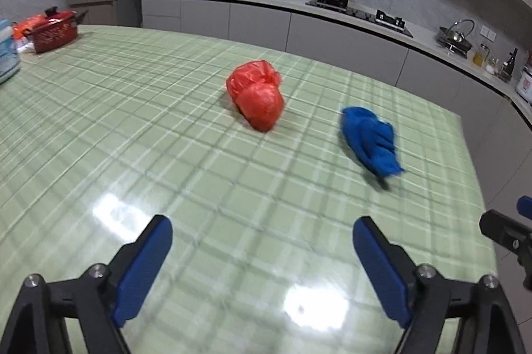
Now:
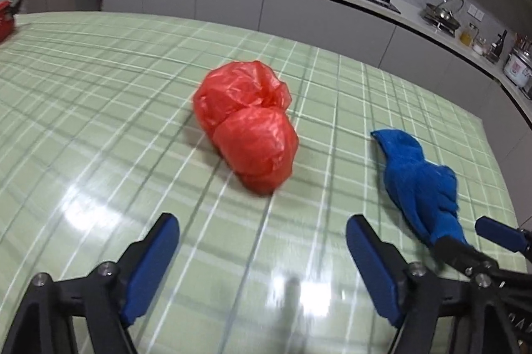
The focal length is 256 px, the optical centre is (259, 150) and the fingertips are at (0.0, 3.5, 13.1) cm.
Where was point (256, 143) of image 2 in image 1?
[259, 98]
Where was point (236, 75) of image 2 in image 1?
[251, 67]
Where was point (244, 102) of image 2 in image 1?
[254, 80]
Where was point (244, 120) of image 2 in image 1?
[253, 88]
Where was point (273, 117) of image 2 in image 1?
[269, 86]
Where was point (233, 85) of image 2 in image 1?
[249, 71]
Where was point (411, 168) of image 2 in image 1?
[357, 121]
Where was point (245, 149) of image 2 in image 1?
[252, 102]
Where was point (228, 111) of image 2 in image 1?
[245, 85]
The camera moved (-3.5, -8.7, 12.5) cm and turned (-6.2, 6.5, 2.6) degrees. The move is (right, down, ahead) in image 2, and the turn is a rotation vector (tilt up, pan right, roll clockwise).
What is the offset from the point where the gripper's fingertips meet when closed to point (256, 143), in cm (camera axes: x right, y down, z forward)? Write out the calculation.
Match in image 1: (259, 98)
Lens distortion: small
With the camera's turn undone = (259, 98) rotated by (6.2, -6.5, -2.6) degrees = (226, 69)
Parallax in y = 69 - 143 = -74 px
Pixels from centre = 69 - 150 = -81 px
Depth = (focal length × move down - pixels from centre × move ahead) / parallax = (256 × (-8.7) - (-81) × 12.5) / (-74) = (-2227.2 - (-1012.5)) / (-74) = -1214.7 / (-74) = 16.4 cm
Right of the camera = (x - centre x) × depth / focal length = (256 - 259) × 16.4 / 256 = -0.2 cm
Down from the camera = (y - centre y) × depth / focal length = (143 - 150) × 16.4 / 256 = -0.4 cm
Offset = (right, down, depth) - fingertips = (-0.2, -0.4, 16.4) - (0.0, 3.5, 13.1) = (-0.2, -3.9, 3.3) cm
Between the fingers? no
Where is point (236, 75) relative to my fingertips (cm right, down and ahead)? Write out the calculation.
Match in image 1: (251, 67)
Lens distortion: too large to triangulate
Depth by eye ≈ 18.7 cm
Right of the camera ≈ -1.7 cm
Down from the camera ≈ -5.7 cm
Offset = (right, down, depth) - fingertips = (-1.7, -5.7, 18.7) - (0.0, 3.5, 13.1) = (-1.7, -9.2, 5.6) cm
Between the fingers? no
